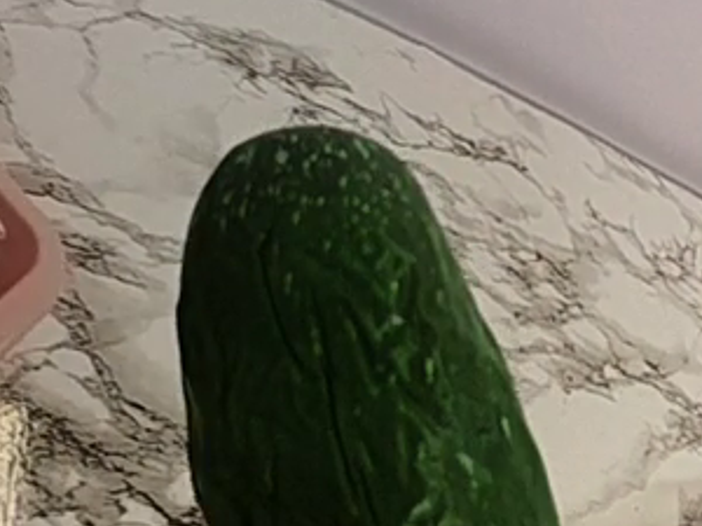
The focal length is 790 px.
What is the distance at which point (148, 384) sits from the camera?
0.29m

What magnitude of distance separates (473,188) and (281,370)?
1.308 feet

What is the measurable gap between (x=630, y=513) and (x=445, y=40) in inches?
12.92

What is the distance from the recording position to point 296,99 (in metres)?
0.41

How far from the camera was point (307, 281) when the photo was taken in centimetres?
8.2

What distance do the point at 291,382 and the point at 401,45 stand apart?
43.5cm

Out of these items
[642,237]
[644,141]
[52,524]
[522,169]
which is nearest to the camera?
[52,524]

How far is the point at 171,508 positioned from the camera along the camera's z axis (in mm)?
272

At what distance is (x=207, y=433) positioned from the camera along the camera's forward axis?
8.3 cm

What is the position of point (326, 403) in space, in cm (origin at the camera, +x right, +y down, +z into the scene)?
(-0.2, 1.4, 7.7)

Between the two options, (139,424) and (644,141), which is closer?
(139,424)

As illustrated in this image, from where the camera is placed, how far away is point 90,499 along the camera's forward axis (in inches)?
10.07

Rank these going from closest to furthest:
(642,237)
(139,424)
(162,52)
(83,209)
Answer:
(139,424)
(83,209)
(162,52)
(642,237)

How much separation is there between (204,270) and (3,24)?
0.28 meters

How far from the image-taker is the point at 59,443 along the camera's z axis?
0.26 meters

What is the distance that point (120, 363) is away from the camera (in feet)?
0.94

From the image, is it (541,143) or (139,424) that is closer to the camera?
(139,424)

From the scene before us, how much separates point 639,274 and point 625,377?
0.10 meters

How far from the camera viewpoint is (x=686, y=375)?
0.52 metres

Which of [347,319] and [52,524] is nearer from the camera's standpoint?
[347,319]

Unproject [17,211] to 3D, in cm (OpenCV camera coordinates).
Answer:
(-8.9, -1.3, 19.7)

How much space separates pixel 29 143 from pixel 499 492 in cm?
27.7

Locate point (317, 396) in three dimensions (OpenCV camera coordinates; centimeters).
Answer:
(-0.3, 1.3, 7.8)
